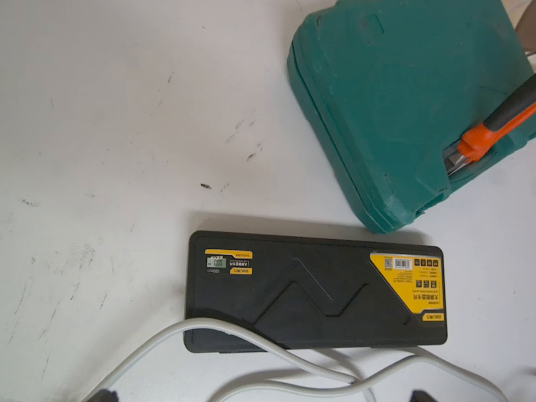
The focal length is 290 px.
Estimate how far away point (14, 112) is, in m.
0.227
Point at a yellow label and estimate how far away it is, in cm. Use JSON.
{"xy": [413, 275], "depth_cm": 27.4}
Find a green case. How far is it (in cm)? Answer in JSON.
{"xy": [404, 64], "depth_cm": 25.9}
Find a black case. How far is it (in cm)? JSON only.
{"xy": [308, 293], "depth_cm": 24.6}
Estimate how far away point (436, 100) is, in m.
0.265
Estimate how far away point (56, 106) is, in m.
0.235
